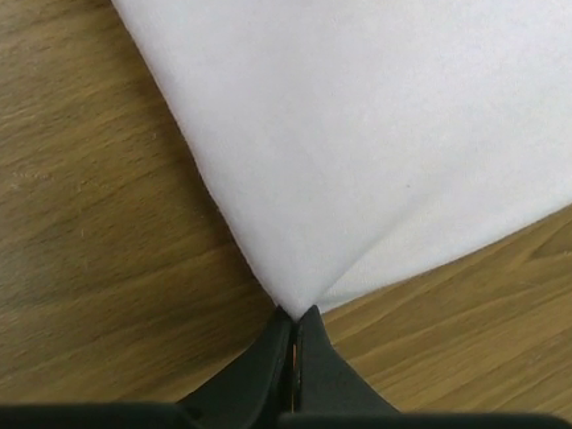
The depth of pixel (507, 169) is 15.1 cm.
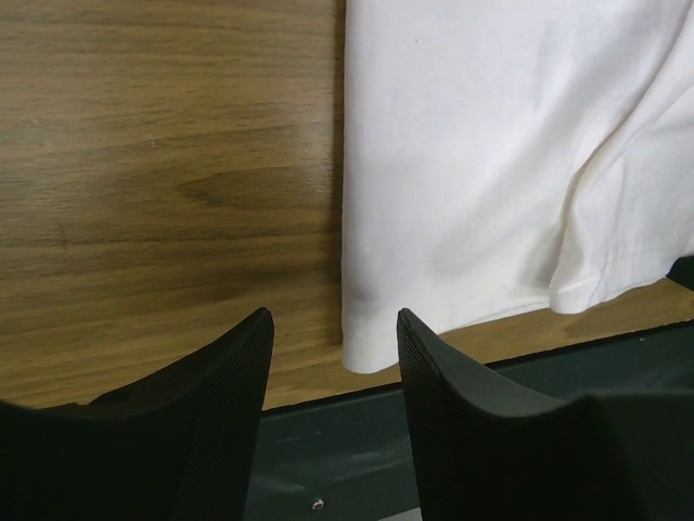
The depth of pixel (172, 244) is 14.2 cm.
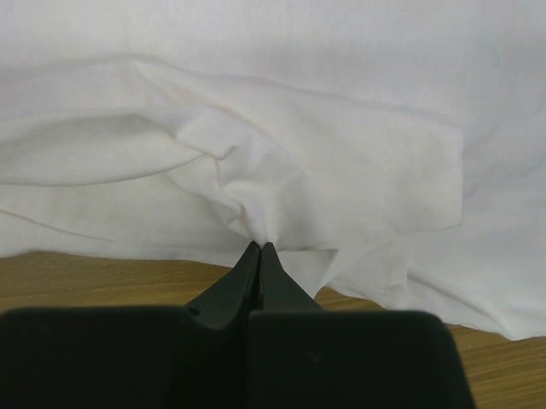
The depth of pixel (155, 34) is 13.1 cm.
